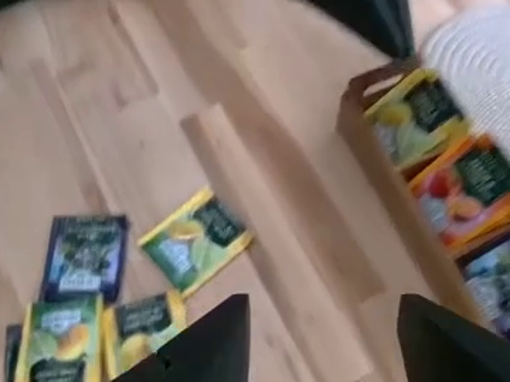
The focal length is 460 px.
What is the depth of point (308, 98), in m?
0.439
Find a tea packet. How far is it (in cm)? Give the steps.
Location: (200, 238)
Endpoints: (162, 269), (230, 212)
Size in the image = sqrt((230 - 162)^2 + (269 - 212)^2) = 89 px
True size ≈ 7.4 cm
Distance = focal length * true size / size in the image = 460 * 7.4 / 89 = 38.2 cm
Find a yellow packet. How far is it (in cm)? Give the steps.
Location: (58, 364)
Endpoints: (20, 350), (99, 351)
Size in the image = sqrt((99 - 20)^2 + (351 - 350)^2) = 79 px
True size ≈ 6.3 cm
Distance = focal length * true size / size in the image = 460 * 6.3 / 79 = 36.7 cm
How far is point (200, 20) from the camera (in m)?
0.476
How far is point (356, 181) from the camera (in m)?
0.407
